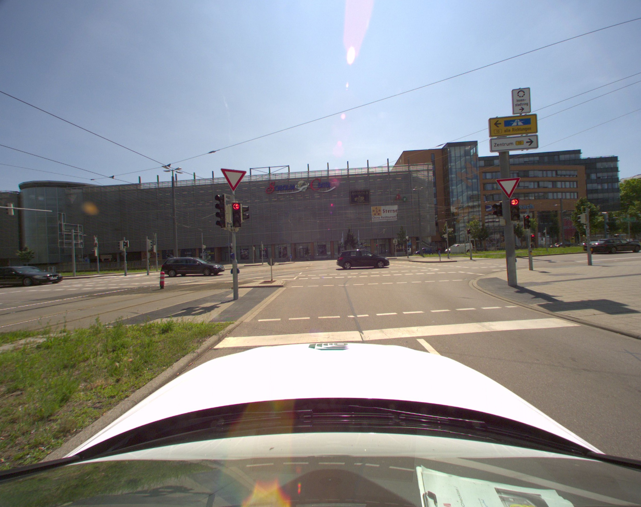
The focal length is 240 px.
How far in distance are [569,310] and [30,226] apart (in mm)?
108349

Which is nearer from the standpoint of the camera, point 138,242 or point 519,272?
point 519,272

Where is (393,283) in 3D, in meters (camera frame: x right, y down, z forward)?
(3.13, 1.43, 10.91)

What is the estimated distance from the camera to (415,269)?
17326mm

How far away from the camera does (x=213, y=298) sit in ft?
27.5

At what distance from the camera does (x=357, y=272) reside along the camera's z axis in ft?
54.5

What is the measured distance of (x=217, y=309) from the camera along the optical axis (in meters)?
6.54

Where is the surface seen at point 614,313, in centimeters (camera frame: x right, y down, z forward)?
(604, 127, 500)

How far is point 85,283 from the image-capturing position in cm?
1670

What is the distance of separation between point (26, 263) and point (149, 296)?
97590 mm

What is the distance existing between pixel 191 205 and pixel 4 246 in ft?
187

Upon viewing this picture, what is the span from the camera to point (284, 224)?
6440cm

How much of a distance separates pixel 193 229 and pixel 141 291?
61876 millimetres

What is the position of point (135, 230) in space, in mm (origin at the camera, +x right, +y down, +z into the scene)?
(-52679, -5795, 66765)

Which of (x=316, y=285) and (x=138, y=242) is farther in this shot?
(x=138, y=242)

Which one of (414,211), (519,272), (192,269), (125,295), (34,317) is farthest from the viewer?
(414,211)

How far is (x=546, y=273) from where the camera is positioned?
1177 centimetres

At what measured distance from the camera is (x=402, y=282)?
11.2m

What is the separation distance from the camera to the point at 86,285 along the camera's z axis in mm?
15496

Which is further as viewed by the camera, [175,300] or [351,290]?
[351,290]

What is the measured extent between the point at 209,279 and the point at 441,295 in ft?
46.0

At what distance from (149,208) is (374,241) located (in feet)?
207

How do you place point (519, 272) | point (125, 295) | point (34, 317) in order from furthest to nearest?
point (519, 272) > point (125, 295) > point (34, 317)
